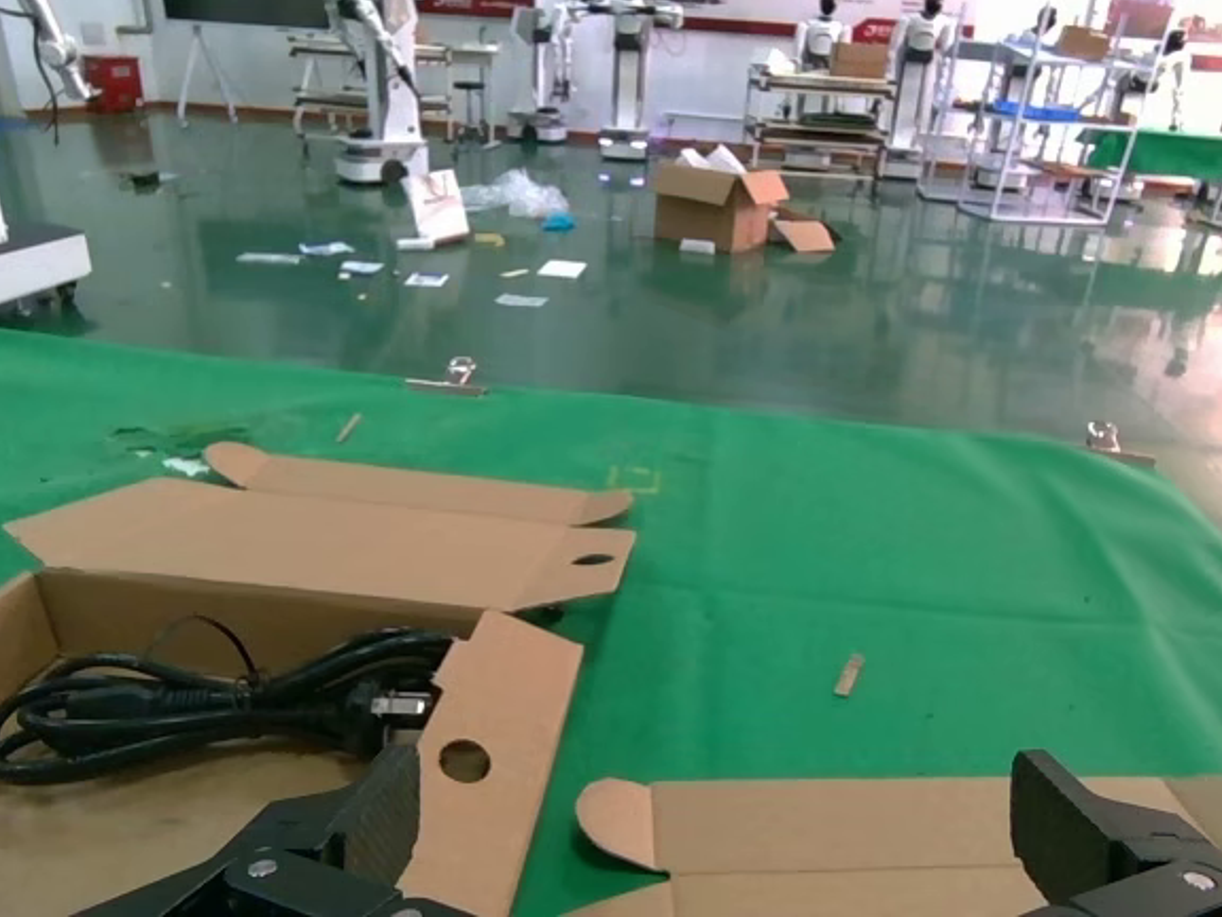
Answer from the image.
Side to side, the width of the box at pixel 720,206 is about 1.2 feet.
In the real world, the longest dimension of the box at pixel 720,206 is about 1.9 feet.
